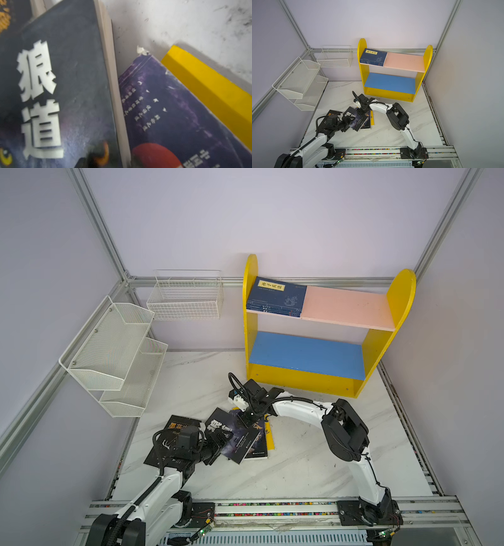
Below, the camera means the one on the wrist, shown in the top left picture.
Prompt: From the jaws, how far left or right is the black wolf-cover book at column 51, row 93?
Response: Left: 5 cm.

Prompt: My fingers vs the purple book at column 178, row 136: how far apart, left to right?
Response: Right: 5 cm.

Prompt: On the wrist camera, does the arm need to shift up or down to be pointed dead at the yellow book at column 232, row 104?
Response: Up.

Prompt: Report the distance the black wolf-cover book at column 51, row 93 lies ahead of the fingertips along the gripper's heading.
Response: Approximately 4 cm.

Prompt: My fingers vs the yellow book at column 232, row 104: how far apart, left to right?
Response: Right: 9 cm.

